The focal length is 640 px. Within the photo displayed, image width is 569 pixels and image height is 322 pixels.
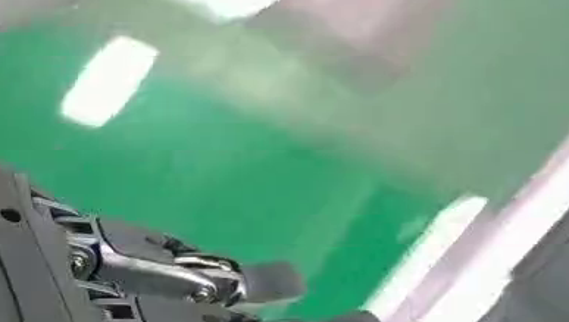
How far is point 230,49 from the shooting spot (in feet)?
1.359

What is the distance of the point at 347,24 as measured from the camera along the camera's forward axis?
400mm

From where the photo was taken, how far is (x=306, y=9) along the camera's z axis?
380 millimetres

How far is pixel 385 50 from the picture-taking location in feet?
1.403

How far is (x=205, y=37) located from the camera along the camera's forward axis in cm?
40.1

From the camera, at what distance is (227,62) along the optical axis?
1.377 ft

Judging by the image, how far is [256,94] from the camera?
0.448 meters
